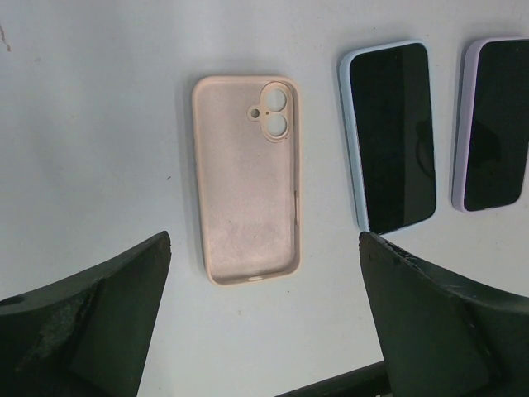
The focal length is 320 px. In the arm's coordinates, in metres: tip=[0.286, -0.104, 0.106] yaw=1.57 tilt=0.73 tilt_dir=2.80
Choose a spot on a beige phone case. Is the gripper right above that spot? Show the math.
Beige phone case: pixel (249, 167)
Spot straight below the gripper: (228, 199)
Gap right in the image ≈ 0.016 m
Gap up in the image ≈ 0.024 m
Image right, in the arm's axes = (cos(yaw), sin(yaw)) = (cos(1.57), sin(1.57)) = (0.001, 1.000)
Image up, in the arm's axes = (-sin(yaw), cos(yaw)) = (-1.000, 0.001)
Move = gap right · image right + gap up · image up = 0.016 · (0.001, 1.000) + 0.024 · (-1.000, 0.001) = (-0.024, 0.016) m
Goal = tip + move = (0.286, -0.104) + (-0.024, 0.016) = (0.262, -0.088) m
Length of the move = √((-0.024)² + 0.016²) = 0.029 m
Lined up (within 0.02 m)? 0.029 ≥ 0.02, so no
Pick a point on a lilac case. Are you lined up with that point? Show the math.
Lilac case: pixel (473, 53)
Spot straight below the gripper: (228, 199)
Gap right in the image ≈ 0.206 m
Gap up in the image ≈ 0.113 m
Image right, in the arm's axes = (cos(yaw), sin(yaw)) = (cos(1.57), sin(1.57)) = (0.001, 1.000)
Image up, in the arm's axes = (-sin(yaw), cos(yaw)) = (-1.000, 0.001)
Move = gap right · image right + gap up · image up = 0.206 · (0.001, 1.000) + 0.113 · (-1.000, 0.001) = (-0.113, 0.206) m
Goal = tip + move = (0.286, -0.104) + (-0.113, 0.206) = (0.173, 0.102) m
Length of the move = √((-0.113)² + 0.206²) = 0.235 m
Lined up (within 0.02 m)? 0.235 ≥ 0.02, so no
